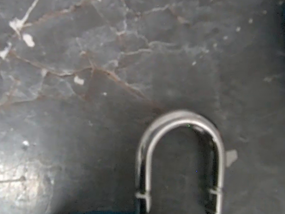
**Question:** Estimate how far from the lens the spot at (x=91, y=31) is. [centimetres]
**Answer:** 8.4 centimetres

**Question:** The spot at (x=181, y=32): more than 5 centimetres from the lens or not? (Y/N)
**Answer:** Y

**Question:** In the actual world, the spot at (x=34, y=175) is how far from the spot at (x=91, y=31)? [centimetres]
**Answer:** 5.2 centimetres

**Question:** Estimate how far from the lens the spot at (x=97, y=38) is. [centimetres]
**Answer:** 8.4 centimetres

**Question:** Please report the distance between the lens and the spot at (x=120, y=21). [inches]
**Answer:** 3.3 inches

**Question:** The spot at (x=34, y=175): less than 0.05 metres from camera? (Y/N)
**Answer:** N

